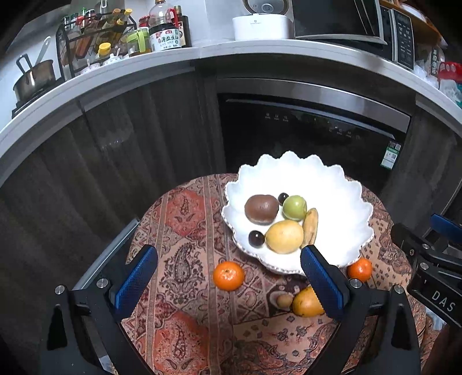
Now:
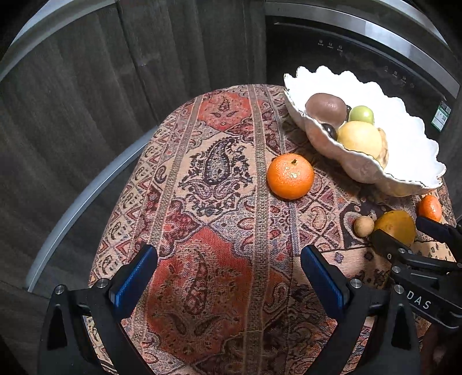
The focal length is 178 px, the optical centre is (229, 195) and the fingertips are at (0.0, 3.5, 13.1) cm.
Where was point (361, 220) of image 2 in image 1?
[281, 297]
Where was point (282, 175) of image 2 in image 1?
[221, 278]
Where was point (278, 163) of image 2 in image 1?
[218, 270]
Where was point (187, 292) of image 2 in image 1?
[174, 346]
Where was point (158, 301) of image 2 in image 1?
[158, 352]
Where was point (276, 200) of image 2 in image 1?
[221, 291]
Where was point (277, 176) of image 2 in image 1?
[218, 279]
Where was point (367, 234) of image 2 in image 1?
[287, 305]
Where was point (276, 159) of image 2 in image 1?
[217, 266]
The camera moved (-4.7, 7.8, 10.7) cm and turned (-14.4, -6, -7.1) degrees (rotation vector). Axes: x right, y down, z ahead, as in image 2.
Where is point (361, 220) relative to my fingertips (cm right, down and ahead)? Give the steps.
Match in image 1: (281, 297)
Lens distortion: too large to triangulate
Estimated depth ≈ 14.1 cm
Right of the camera ≈ 13.3 cm
Down from the camera ≈ 2.5 cm
From the fingertips = (right, down, depth) - fingertips = (13.3, 2.5, 14.1) - (0.0, 3.5, 13.1) = (13.3, -1.0, 1.0) cm
If I closed now, would that point be between the fingertips? no
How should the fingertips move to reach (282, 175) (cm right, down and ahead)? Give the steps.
Match in image 1: (221, 278)
Lens distortion: too large to triangulate
Estimated depth ≈ 15.9 cm
Right of the camera ≈ 4.9 cm
Down from the camera ≈ -1.9 cm
From the fingertips = (right, down, depth) - fingertips = (4.9, -1.9, 15.9) - (0.0, 3.5, 13.1) = (4.9, -5.4, 2.8) cm
If I closed now, would that point be between the fingertips? no
